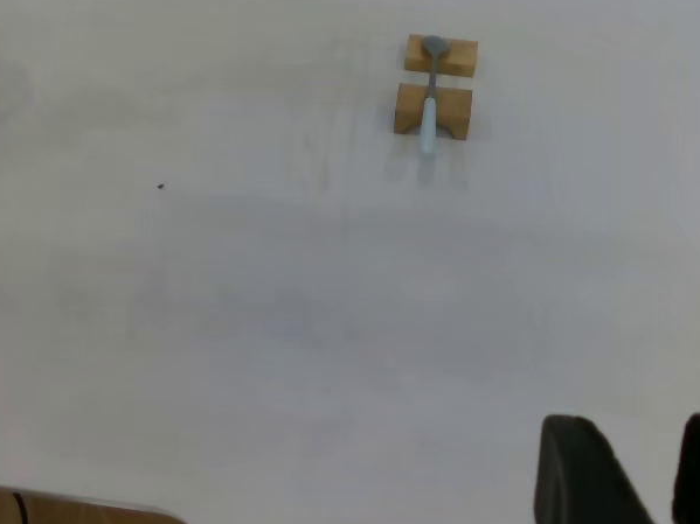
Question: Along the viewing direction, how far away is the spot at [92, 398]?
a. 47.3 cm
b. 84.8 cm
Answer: a

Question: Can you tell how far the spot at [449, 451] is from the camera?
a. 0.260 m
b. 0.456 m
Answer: b

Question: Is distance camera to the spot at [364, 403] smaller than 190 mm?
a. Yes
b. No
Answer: b

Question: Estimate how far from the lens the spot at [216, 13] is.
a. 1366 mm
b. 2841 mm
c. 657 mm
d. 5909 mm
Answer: c

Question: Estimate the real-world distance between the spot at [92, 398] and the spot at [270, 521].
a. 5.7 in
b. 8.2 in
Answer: a

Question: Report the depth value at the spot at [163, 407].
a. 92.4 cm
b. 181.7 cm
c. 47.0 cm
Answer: c

